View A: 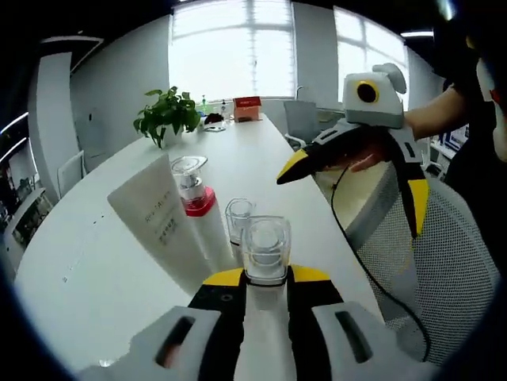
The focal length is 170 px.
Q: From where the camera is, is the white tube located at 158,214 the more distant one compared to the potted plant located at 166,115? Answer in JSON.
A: {"estimate": false}
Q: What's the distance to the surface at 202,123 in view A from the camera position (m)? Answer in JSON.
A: {"estimate_m": 1.054}
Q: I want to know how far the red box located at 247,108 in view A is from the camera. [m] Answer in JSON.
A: {"estimate_m": 1.226}
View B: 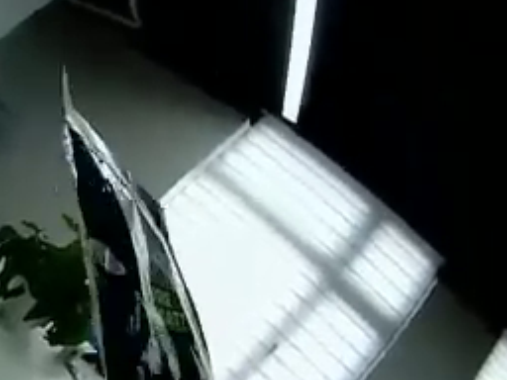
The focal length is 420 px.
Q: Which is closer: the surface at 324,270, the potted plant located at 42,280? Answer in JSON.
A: {"estimate": "potted plant located at 42,280"}
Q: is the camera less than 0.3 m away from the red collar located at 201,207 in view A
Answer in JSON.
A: {"estimate": true}
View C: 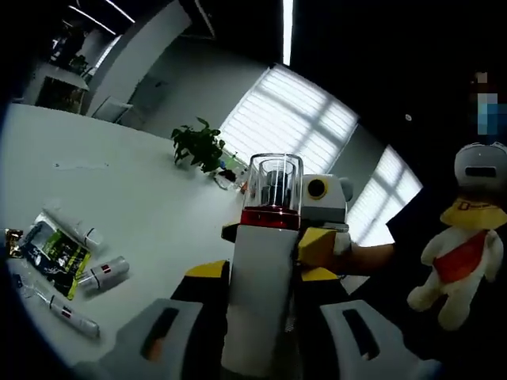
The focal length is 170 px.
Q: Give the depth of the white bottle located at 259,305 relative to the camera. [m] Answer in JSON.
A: {"estimate_m": 0.083}
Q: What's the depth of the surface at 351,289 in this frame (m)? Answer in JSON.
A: {"estimate_m": 2.382}
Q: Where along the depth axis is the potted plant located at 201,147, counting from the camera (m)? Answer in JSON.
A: {"estimate_m": 0.943}
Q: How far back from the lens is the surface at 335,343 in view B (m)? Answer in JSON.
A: {"estimate_m": 2.504}
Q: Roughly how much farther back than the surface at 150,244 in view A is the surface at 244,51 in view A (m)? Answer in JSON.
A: {"estimate_m": 1.620}
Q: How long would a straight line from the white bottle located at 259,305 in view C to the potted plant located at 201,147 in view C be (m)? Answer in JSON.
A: {"estimate_m": 0.979}
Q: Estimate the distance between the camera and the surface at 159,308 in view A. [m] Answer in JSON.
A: {"estimate_m": 0.162}
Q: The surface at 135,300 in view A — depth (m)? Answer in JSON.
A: {"estimate_m": 0.162}
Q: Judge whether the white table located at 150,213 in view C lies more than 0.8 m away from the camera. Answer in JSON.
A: {"estimate": false}
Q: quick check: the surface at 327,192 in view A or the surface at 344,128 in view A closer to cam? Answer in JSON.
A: {"estimate": "surface at 344,128 in view A"}
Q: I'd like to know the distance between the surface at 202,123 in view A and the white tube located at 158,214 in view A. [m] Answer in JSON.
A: {"estimate_m": 1.113}
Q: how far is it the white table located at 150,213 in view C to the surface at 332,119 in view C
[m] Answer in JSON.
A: {"estimate_m": 2.766}
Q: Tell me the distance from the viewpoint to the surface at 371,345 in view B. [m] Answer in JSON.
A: {"estimate_m": 2.518}
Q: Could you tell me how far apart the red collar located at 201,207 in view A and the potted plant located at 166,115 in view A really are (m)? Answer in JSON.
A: {"estimate_m": 0.732}
